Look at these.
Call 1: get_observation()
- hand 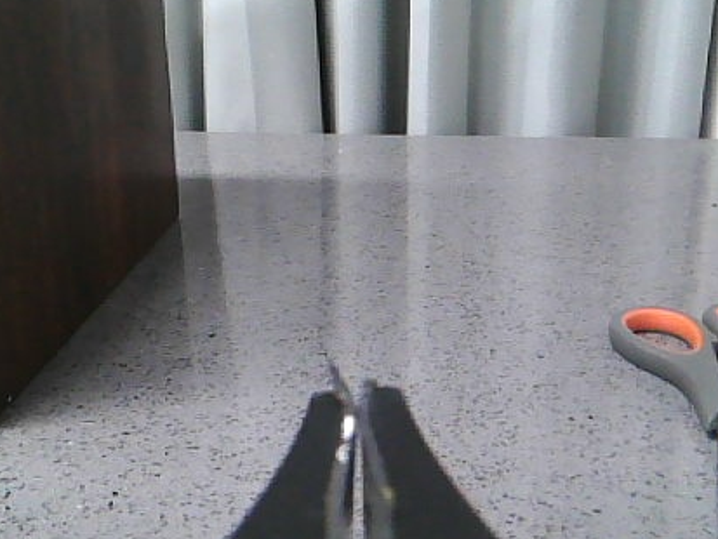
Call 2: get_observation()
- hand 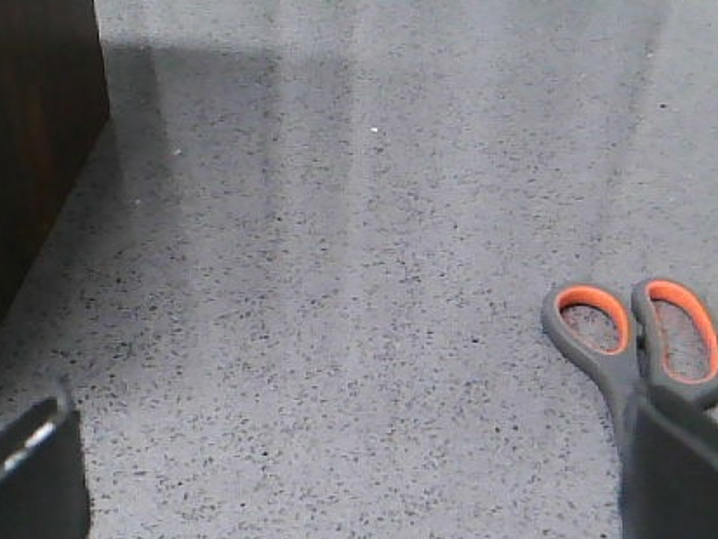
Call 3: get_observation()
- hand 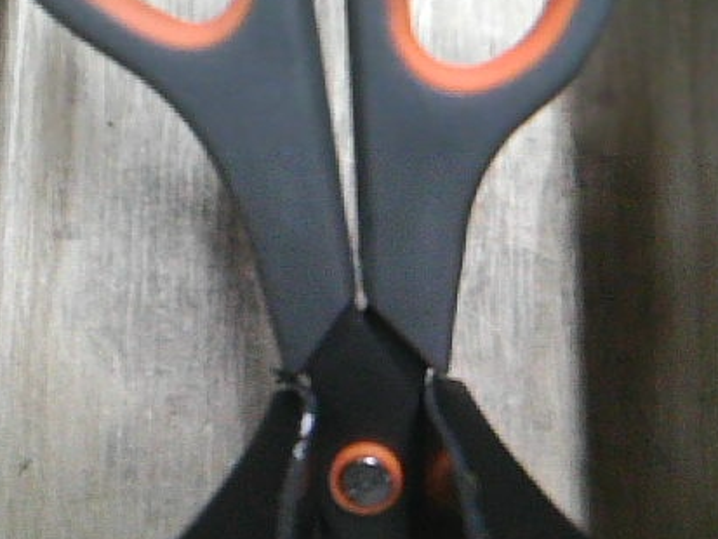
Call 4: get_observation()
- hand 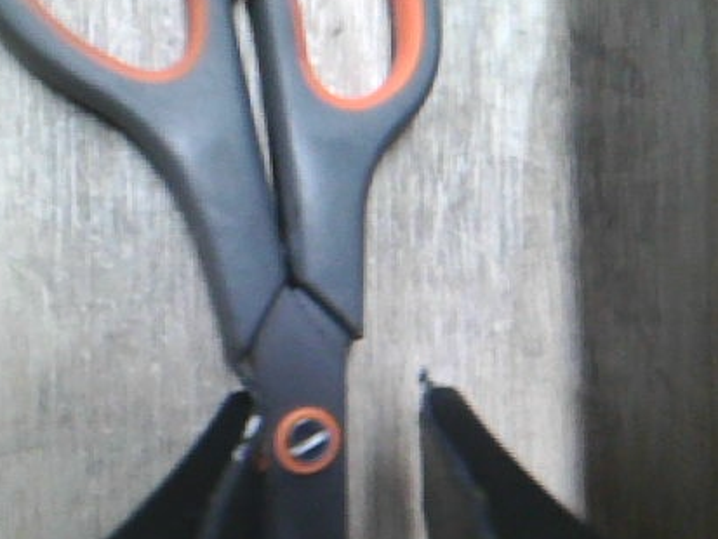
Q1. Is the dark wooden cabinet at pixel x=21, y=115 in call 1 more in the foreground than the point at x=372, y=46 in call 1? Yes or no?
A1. yes

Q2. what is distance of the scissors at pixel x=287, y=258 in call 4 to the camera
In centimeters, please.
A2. 14.3 centimeters

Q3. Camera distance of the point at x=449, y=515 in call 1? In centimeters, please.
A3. 8.3 centimeters

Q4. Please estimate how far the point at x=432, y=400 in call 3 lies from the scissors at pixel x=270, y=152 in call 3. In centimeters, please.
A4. 3.7 centimeters

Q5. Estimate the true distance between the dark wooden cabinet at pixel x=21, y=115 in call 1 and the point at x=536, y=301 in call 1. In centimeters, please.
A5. 25.1 centimeters

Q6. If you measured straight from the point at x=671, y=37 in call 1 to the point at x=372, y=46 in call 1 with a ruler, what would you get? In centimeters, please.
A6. 25.6 centimeters

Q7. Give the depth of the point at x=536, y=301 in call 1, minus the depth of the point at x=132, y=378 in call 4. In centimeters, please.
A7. 28.0 centimeters

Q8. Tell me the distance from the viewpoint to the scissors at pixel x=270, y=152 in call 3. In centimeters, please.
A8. 10.1 centimeters

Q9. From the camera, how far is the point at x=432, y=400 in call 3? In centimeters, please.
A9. 10.7 centimeters

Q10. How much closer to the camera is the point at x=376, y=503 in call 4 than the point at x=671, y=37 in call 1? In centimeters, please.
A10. 56.4 centimeters

